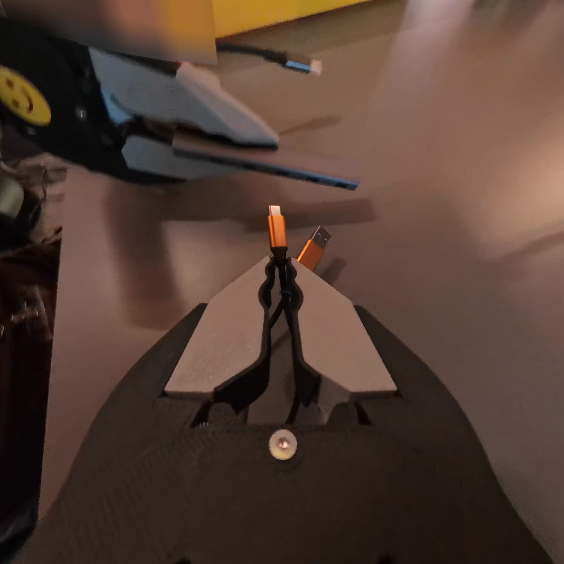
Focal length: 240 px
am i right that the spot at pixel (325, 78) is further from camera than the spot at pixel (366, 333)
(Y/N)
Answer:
Y.
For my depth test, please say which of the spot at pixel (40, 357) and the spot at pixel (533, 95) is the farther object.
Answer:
The spot at pixel (40, 357), I'd say.
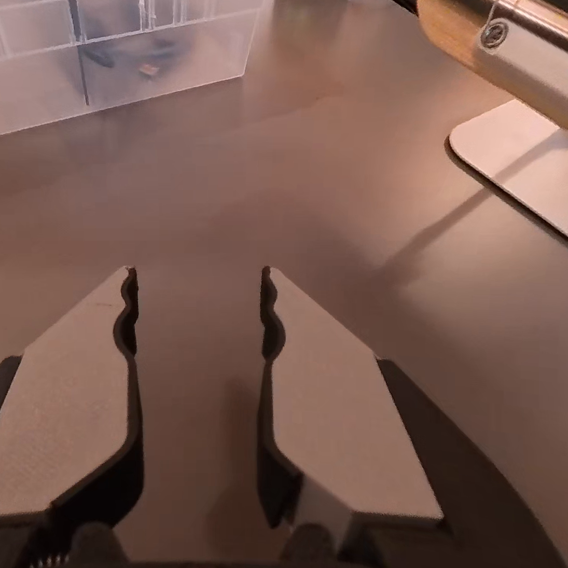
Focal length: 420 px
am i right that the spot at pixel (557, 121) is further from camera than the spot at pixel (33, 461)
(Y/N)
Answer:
Y.
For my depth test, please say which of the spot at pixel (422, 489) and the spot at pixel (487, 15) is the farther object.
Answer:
The spot at pixel (487, 15), I'd say.
